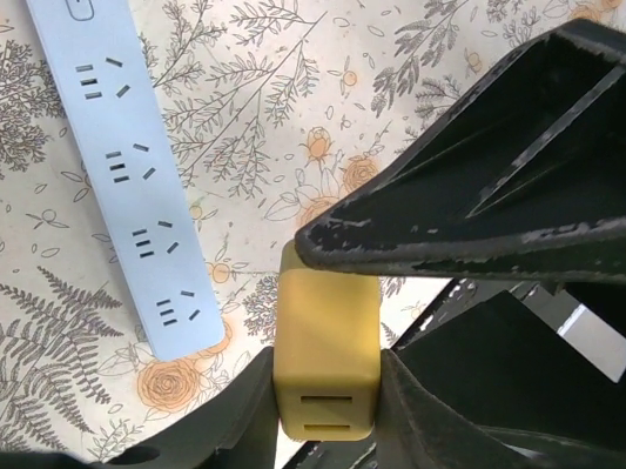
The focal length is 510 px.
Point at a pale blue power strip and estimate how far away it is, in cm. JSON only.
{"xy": [86, 29], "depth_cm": 24.0}
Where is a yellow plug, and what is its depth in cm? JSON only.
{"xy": [328, 363], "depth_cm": 11.8}
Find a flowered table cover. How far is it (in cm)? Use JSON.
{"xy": [303, 85], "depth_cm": 31.7}
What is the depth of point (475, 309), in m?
0.19
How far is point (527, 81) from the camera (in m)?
0.12
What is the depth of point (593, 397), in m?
0.16
